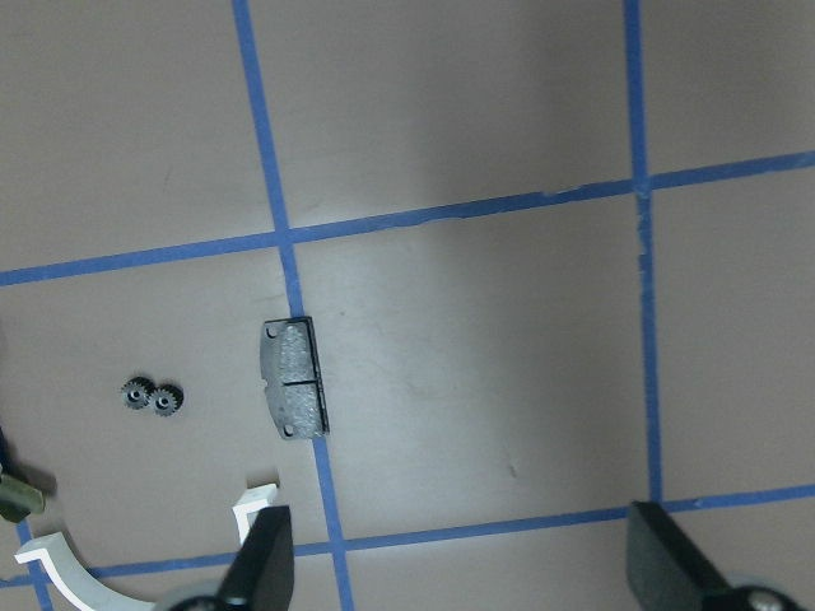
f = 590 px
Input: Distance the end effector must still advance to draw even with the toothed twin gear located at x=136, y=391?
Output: ~27.7 cm
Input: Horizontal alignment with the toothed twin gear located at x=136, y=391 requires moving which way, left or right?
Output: Left
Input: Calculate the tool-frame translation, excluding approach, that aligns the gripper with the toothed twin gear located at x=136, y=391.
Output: Left by 21.7 cm / down by 3.5 cm
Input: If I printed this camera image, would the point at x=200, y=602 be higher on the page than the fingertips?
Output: No
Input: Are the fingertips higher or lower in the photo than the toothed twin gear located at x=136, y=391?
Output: Lower
